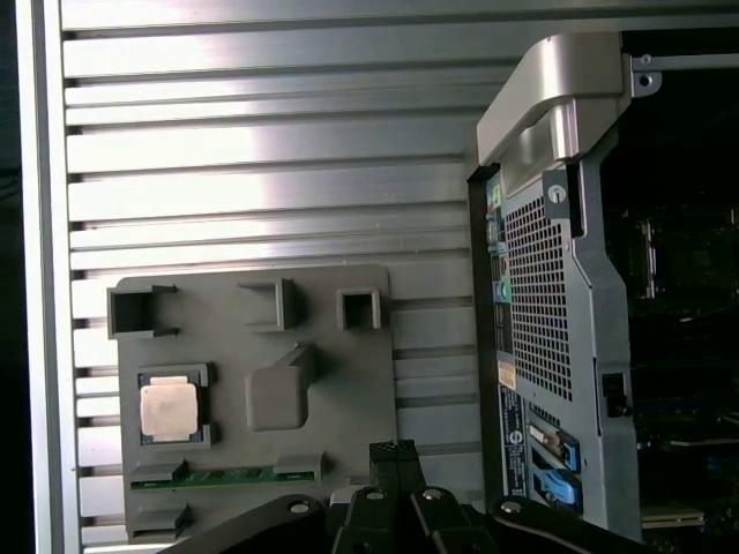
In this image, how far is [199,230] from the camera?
0.375 m

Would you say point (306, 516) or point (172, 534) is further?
point (172, 534)

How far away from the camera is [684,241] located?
0.358 m

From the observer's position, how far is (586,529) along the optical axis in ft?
0.320

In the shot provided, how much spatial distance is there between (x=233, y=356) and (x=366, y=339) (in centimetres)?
10.7

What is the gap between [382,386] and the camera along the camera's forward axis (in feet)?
1.207

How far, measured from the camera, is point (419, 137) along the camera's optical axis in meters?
0.380

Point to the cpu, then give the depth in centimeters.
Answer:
[169,409], 34.8 centimeters

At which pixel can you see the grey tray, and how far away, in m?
(336,369), 0.367 m

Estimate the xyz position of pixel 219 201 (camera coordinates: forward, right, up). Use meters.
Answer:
(0.375, -0.121, 0.066)

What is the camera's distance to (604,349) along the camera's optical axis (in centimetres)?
20.6

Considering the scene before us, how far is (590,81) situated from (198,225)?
0.296 metres

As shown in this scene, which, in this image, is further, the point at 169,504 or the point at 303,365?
the point at 169,504

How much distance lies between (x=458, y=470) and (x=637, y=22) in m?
0.405

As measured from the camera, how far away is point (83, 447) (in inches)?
14.45

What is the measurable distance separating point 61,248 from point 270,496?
263mm

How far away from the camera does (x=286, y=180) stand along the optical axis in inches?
14.83

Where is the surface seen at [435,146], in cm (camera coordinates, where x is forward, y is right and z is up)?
(38.0, 5.7, 11.3)

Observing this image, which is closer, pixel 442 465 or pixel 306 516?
pixel 306 516
